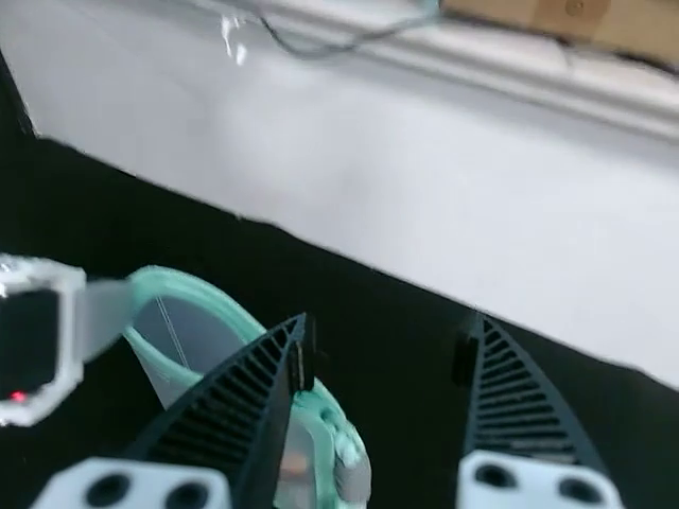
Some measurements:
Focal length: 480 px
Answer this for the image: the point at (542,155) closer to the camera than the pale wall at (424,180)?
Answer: Yes
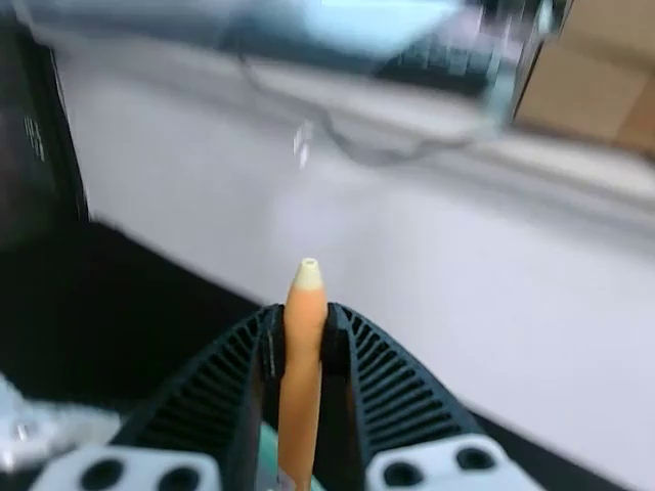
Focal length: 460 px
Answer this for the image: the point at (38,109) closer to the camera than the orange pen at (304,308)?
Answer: No
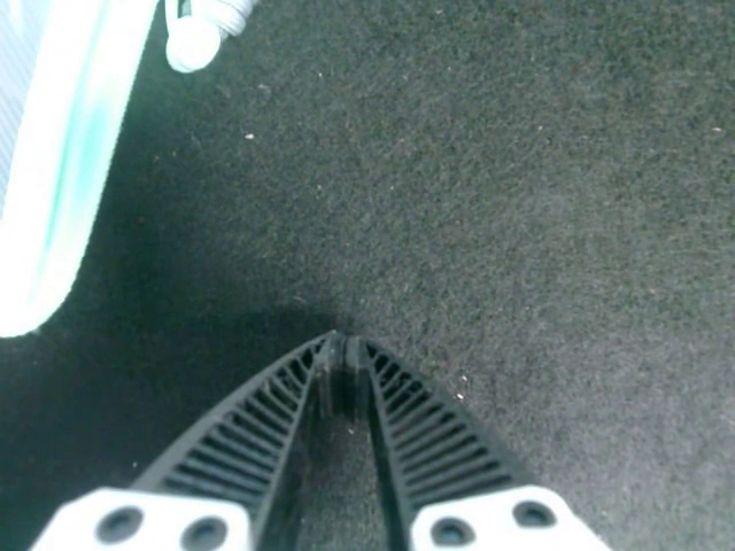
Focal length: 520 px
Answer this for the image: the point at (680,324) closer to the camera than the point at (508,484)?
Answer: No
